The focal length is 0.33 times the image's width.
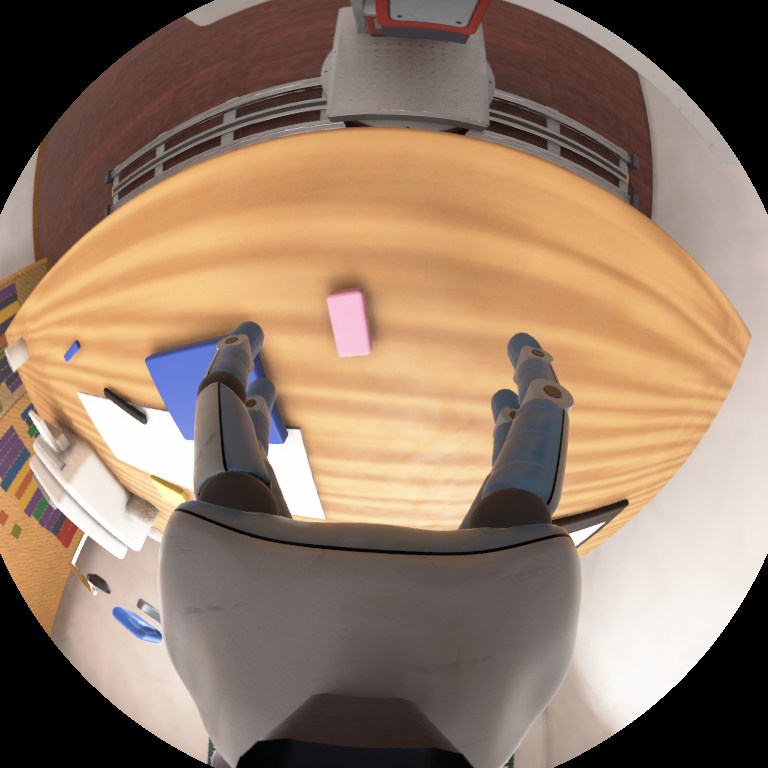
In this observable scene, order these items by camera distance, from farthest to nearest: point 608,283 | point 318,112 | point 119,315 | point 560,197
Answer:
point 318,112 → point 119,315 → point 608,283 → point 560,197

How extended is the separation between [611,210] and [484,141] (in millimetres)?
128

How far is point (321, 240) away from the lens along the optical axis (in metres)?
0.157

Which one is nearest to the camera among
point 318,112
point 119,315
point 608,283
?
point 608,283

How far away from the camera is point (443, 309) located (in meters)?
0.183

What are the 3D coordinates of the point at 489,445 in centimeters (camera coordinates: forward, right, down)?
(26.4, 12.0, 7.0)

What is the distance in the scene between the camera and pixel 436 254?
16.1cm

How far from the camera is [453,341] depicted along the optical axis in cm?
19.8

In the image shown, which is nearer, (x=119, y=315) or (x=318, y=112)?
(x=119, y=315)

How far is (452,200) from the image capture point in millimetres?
138

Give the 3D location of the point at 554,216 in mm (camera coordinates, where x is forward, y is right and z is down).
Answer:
(133, 131, -129)

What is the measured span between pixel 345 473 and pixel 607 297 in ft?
1.144

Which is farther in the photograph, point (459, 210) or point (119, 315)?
point (119, 315)

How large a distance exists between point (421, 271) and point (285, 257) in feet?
0.333

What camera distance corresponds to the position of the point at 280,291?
17.8 centimetres

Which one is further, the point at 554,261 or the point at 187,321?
the point at 187,321

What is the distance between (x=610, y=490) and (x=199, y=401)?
0.660 m

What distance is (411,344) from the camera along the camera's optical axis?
0.201 m

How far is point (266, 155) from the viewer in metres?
0.116

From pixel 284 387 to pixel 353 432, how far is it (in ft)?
0.275

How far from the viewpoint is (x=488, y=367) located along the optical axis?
0.687 feet

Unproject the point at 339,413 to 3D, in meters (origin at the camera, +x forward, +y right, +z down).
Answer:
(0.244, -0.043, 0.029)

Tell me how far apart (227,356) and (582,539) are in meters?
0.853
